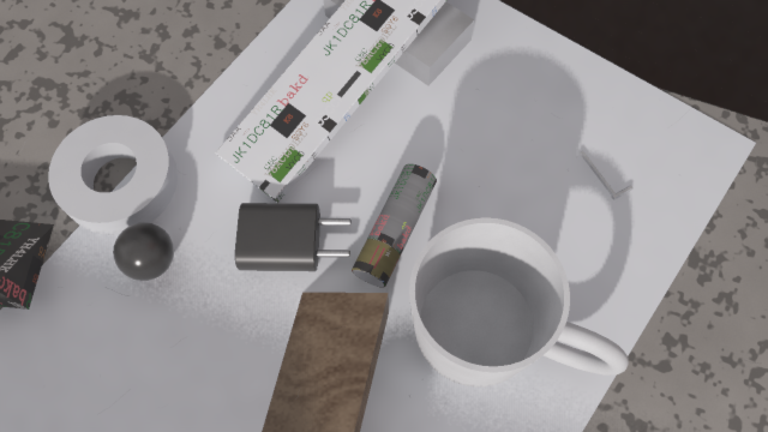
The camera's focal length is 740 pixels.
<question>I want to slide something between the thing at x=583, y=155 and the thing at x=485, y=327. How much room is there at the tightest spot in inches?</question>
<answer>3.1</answer>
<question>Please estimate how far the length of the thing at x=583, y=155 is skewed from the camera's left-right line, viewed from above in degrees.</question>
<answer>60</answer>
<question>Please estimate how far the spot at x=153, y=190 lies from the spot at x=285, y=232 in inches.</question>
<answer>3.2</answer>
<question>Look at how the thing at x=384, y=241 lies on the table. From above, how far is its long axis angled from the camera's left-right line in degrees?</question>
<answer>65</answer>
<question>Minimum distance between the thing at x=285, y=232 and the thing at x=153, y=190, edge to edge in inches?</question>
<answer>1.8</answer>
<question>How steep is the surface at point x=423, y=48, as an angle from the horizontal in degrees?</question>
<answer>0</answer>
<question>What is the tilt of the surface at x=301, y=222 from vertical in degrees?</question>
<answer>90</answer>
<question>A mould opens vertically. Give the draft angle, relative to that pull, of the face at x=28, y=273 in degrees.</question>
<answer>0</answer>
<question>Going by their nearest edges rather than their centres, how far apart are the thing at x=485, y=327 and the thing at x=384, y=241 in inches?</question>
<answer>0.7</answer>
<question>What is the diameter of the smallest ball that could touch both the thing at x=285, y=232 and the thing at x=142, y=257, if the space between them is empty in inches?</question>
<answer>1.4</answer>
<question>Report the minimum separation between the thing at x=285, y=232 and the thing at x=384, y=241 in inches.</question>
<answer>0.2</answer>
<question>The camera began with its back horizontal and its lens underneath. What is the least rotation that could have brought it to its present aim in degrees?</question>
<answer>22</answer>
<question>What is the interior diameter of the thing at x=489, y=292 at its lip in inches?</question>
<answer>2.7</answer>
